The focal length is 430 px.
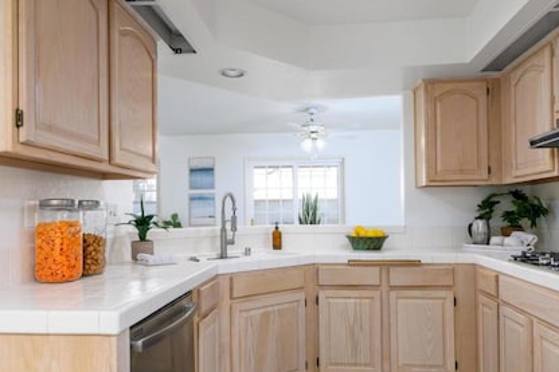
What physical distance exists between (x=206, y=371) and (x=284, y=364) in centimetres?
67

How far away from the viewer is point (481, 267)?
2.46 meters

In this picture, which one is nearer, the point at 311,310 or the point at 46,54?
the point at 46,54

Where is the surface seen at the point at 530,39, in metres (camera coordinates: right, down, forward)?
(1.34, -0.77, 2.37)

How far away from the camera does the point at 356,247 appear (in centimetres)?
294

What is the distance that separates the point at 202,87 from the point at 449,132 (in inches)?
94.0

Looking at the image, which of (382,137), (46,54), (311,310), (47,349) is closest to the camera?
(47,349)

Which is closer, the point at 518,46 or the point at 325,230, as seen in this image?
the point at 518,46

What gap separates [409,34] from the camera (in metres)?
2.72

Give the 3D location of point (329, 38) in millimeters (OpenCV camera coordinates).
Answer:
(315, -912, 2786)

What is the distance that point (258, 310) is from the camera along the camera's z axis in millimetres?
2339

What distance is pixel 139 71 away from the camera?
199cm

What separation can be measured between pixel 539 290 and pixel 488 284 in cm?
58

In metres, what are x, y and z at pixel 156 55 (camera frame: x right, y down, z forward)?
(-0.61, -0.64, 2.23)

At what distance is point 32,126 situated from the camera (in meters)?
1.22

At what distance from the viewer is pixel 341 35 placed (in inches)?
109

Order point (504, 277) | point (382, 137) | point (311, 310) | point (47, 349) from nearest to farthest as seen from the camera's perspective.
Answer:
1. point (47, 349)
2. point (504, 277)
3. point (311, 310)
4. point (382, 137)

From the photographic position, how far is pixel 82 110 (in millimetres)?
1513

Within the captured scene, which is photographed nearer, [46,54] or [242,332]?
[46,54]

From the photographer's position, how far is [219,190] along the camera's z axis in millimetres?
6516

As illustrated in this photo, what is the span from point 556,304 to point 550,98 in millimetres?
1121

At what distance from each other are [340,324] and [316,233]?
76 centimetres

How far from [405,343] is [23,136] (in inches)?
89.5
